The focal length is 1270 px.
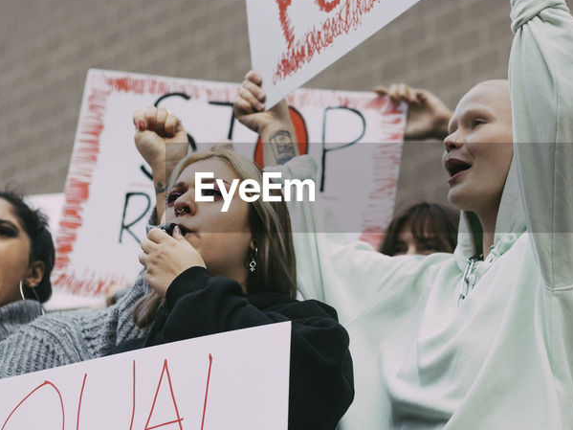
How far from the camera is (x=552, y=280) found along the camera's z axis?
189 cm

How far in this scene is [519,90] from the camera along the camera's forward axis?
1916 millimetres

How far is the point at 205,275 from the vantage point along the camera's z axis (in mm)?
1936

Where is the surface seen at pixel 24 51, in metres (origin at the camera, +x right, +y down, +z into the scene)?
(-1.37, -0.85, 6.66)

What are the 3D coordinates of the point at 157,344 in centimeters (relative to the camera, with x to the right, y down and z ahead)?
(-19, 20, 193)

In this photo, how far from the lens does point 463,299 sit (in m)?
2.07

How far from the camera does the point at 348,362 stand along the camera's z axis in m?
1.91

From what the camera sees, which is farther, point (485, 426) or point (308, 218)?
point (308, 218)

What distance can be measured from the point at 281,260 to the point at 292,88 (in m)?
0.52

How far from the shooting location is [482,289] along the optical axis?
6.66ft

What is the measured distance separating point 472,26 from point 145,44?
1877 millimetres

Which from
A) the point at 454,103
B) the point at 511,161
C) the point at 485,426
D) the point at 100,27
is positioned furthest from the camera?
the point at 100,27

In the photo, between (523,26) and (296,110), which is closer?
(523,26)

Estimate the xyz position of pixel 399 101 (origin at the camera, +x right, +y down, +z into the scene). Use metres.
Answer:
(0.28, -0.29, 3.17)

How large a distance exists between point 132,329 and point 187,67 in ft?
11.8

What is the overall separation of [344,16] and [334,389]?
90 cm

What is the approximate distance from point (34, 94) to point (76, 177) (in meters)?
3.33

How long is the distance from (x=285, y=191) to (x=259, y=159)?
47 centimetres

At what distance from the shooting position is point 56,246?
128 inches

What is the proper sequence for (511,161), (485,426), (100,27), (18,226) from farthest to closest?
1. (100,27)
2. (18,226)
3. (511,161)
4. (485,426)

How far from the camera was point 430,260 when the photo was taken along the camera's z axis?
2.25 meters

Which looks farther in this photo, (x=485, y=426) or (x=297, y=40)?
(x=297, y=40)

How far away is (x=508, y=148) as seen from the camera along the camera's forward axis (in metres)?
2.19
